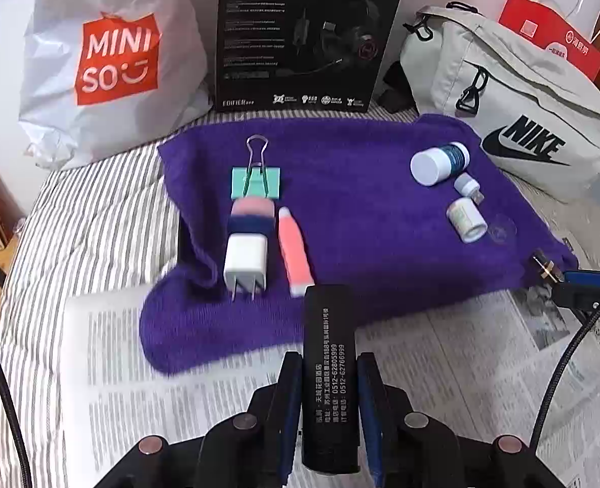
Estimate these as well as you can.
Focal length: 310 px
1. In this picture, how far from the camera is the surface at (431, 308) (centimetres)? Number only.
21.5
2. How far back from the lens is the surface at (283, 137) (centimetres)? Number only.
30.5
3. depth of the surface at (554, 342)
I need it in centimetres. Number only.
20.1
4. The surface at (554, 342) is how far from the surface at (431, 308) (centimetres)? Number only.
13.7
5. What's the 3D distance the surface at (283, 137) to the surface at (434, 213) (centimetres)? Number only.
16.7
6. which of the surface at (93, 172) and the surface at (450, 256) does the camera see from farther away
surface at (93, 172)
